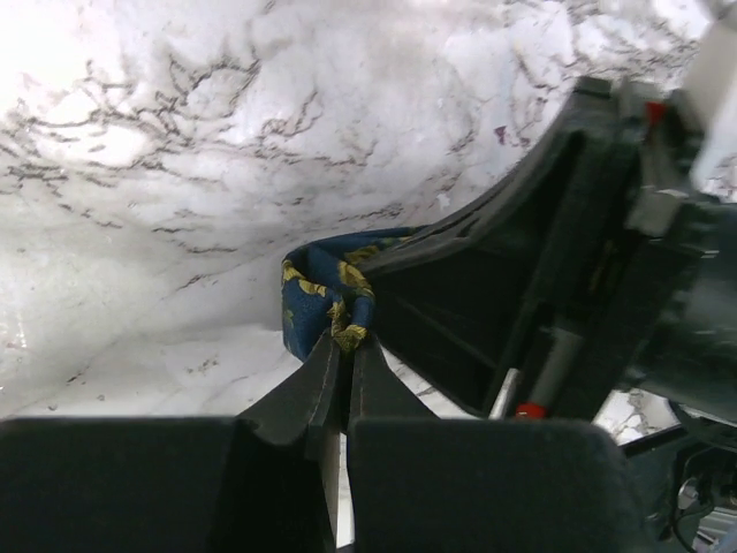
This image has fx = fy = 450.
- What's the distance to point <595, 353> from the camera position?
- 10.9 centimetres
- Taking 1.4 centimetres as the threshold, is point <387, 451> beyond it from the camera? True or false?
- true
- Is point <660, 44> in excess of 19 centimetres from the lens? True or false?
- true
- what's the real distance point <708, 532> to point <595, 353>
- 46.5 centimetres
